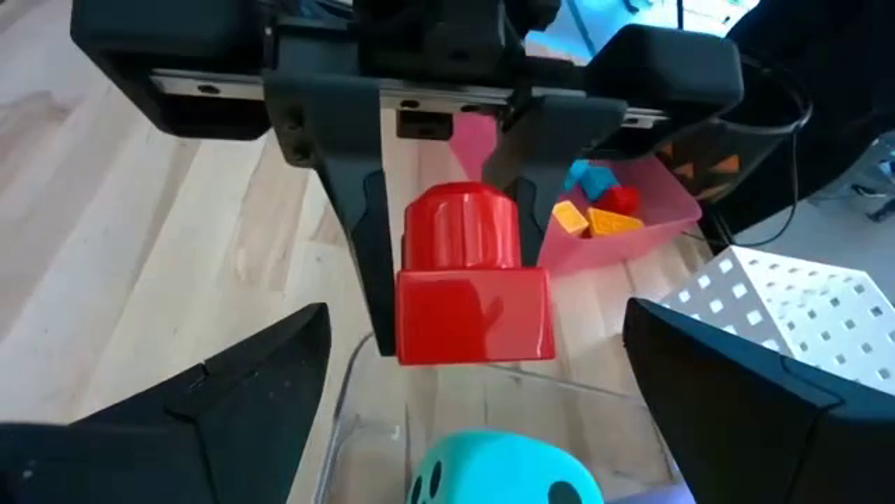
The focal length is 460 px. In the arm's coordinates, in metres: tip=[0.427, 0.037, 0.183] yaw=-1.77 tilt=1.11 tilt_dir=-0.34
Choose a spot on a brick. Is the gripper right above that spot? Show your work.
Brick: pixel (470, 280)
Where the gripper would land: (490, 327)
Error right in the picture ≈ -0.011 m
Error up in the picture ≈ -0.002 m
Picture right, in the arm's axes = (cos(yaw), sin(yaw)) = (cos(-1.77), sin(-1.77)) = (-0.198, -0.980)
Picture up, in the arm's axes = (-sin(yaw), cos(yaw)) = (0.980, -0.198)
Move = error right × picture right + error up × picture up = -0.011 × (-0.198, -0.980) + (-0.002) × (0.980, -0.198) = (0.000, 0.011) m
Target = tip + move = (0.427, 0.037) + (0.000, 0.011) = (0.427, 0.048) m
Distance to move = √(0.000² + 0.011²) = 0.011 m
Lined up (within 0.02 m)? 0.011 < 0.02, so yes
